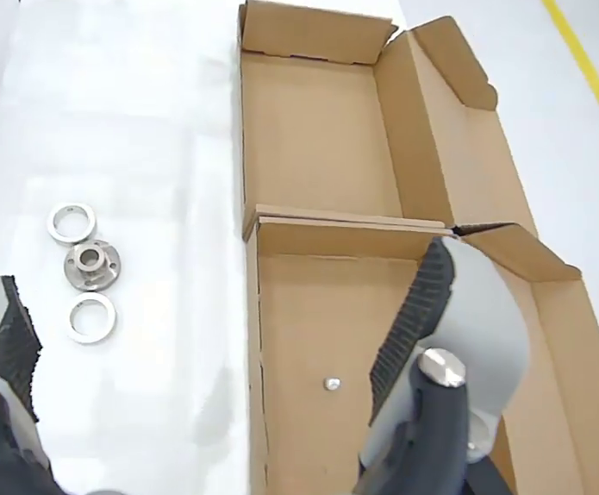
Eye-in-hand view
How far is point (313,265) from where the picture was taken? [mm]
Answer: 470 millimeters
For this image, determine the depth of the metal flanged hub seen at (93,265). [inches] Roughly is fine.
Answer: 15 inches
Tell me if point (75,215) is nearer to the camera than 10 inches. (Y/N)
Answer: N
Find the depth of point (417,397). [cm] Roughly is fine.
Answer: 8 centimeters
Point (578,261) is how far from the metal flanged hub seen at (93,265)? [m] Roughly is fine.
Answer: 1.68 meters
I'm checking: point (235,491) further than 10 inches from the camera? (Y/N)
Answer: Y
